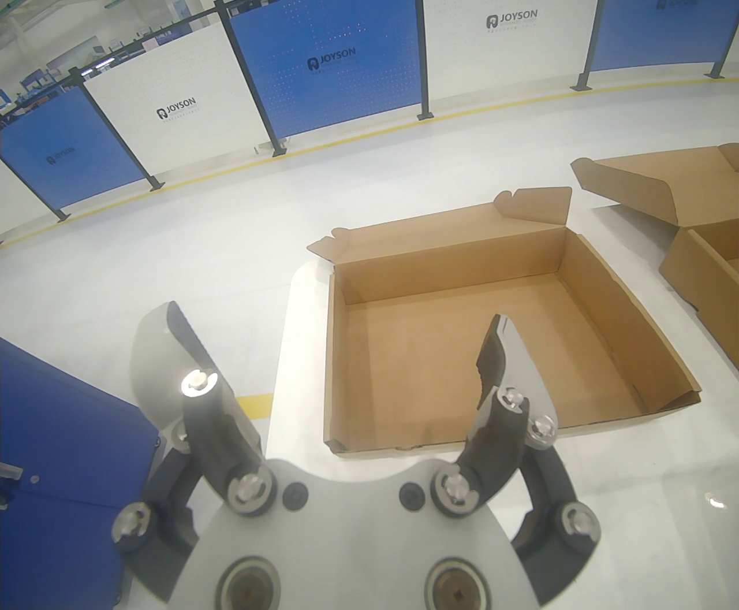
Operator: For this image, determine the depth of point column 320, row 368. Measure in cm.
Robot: Around 35.9 cm.
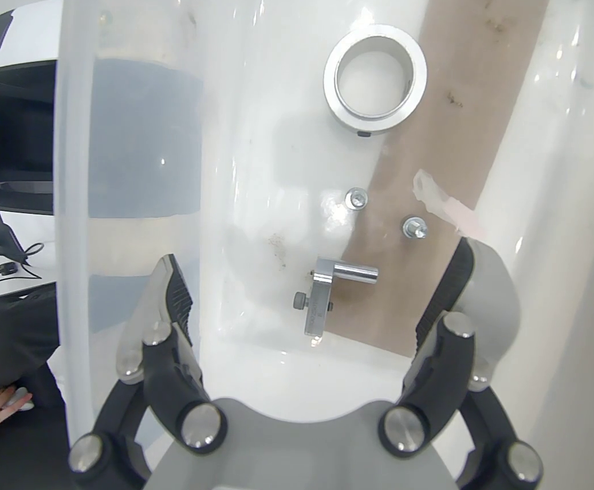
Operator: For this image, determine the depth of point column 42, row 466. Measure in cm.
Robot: Around 51.6 cm.
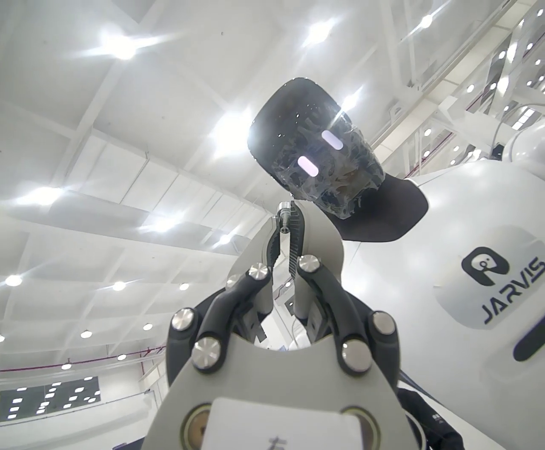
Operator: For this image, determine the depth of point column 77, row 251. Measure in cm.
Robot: Around 385.8 cm.
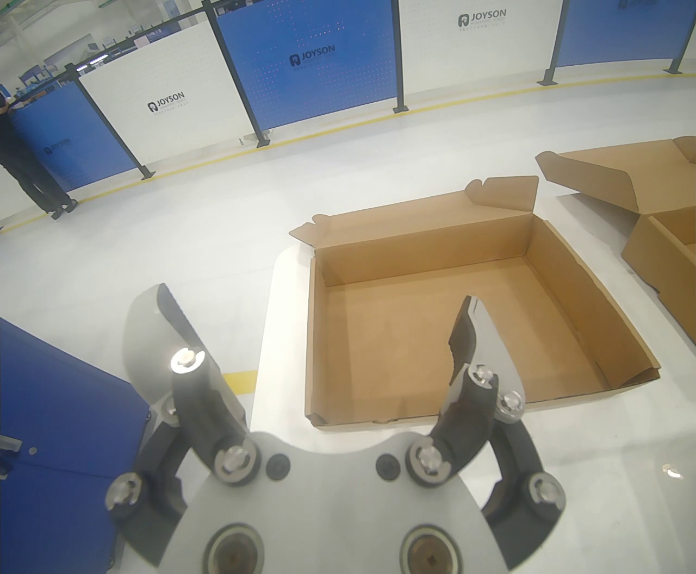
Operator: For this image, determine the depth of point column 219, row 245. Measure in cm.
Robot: Around 188.4 cm.
